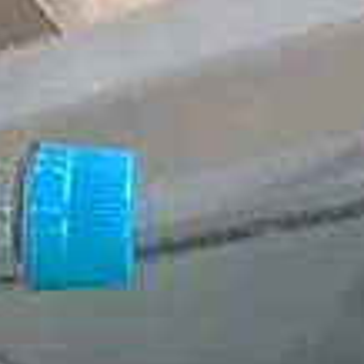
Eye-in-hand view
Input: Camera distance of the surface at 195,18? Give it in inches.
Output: It's about 10 in away.
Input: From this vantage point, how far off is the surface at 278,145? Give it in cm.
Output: It's 26 cm away.
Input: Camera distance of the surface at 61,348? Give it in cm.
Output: Somewhere near 40 cm.
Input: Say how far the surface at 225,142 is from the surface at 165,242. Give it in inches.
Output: They're about 3 in apart.
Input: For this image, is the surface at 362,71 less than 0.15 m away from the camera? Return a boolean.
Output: False
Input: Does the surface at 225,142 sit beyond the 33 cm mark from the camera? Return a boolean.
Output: False
